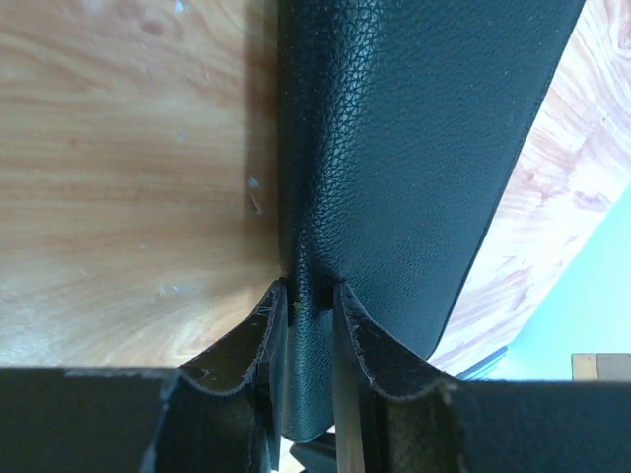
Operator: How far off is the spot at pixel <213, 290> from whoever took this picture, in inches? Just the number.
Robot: 5.6
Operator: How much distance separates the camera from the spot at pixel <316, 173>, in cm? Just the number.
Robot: 11.9
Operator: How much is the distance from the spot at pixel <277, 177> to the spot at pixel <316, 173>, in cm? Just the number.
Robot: 1.4
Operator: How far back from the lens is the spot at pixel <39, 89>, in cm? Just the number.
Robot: 7.8
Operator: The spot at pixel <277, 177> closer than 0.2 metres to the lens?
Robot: Yes.
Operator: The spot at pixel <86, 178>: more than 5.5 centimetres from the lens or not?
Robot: Yes.
